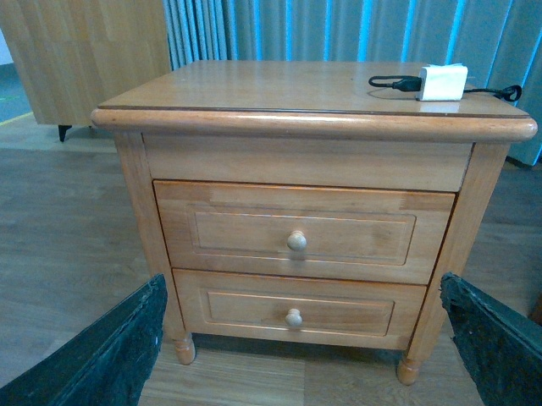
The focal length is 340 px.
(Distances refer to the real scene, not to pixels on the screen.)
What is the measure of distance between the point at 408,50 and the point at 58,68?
59.32 inches

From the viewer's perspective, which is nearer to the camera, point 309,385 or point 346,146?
point 346,146

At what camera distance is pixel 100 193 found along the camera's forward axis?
126.1 cm

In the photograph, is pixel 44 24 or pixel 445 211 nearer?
pixel 445 211

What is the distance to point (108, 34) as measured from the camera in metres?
1.39

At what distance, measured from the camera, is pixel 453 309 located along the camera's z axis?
0.313 ft

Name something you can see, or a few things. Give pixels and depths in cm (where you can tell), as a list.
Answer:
- honey wood dresser (314,89)
- round pale knob (295,240): 43.0 cm
- white charger (442,82): 37.8 cm

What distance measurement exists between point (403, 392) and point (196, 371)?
14.94 inches

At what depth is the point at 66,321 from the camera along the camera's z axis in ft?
2.44

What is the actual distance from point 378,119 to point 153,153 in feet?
0.85

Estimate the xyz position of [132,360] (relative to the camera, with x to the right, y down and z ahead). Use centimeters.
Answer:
(-3.3, 3.6, 7.8)

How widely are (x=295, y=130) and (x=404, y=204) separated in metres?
0.16

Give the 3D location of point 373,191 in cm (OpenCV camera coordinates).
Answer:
(12.1, -1.8, 40.1)

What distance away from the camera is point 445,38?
3.913 ft

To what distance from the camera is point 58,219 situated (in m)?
1.11

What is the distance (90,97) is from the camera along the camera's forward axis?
156.9 centimetres

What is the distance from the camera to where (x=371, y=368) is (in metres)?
0.63

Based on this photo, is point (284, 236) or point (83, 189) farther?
point (83, 189)
